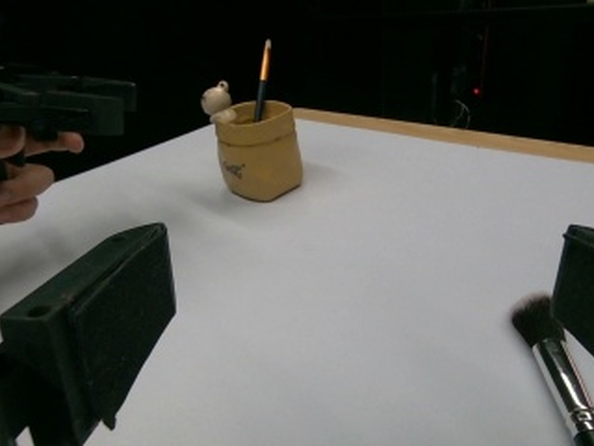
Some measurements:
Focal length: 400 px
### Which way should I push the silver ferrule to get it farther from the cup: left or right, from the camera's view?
right

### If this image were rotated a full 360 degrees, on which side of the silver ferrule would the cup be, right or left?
left

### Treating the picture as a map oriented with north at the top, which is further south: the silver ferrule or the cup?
the silver ferrule

